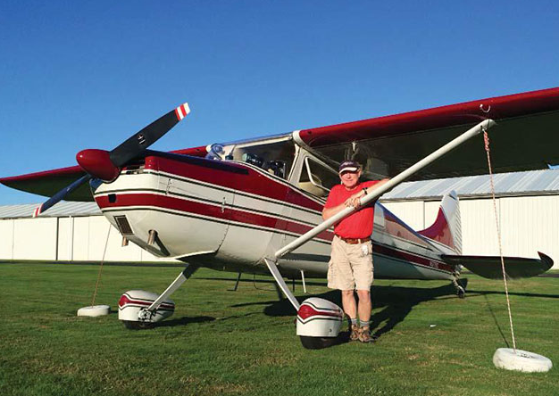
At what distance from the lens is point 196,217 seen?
5.19 m

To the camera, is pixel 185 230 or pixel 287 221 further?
pixel 287 221

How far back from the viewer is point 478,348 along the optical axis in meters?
4.58

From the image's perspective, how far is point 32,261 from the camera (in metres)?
37.2

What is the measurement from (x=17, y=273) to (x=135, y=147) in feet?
53.4

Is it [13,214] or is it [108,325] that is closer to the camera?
[108,325]

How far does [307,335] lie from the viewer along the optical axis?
4.42 metres

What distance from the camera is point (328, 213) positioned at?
16.9ft

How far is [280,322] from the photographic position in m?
6.22

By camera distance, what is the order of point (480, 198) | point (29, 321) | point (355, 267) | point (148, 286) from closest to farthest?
point (355, 267) < point (29, 321) < point (148, 286) < point (480, 198)

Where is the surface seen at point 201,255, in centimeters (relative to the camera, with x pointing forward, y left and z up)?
(548, 88, -65)

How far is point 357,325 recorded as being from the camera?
16.8 ft

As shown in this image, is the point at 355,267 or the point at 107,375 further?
the point at 355,267

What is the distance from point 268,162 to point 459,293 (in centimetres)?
567

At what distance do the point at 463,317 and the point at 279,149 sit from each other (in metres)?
3.54

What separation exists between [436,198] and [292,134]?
23.9m

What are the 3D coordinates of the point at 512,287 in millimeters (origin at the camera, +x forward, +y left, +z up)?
(13071, -6284, -2424)

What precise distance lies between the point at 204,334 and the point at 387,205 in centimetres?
2659

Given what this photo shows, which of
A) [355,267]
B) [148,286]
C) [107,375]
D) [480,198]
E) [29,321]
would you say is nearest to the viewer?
[107,375]

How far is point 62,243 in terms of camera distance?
4279 cm

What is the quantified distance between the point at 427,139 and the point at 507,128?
1.01 meters

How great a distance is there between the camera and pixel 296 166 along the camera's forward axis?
21.8 feet

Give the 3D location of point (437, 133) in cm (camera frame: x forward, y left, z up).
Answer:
(644, -210, 86)
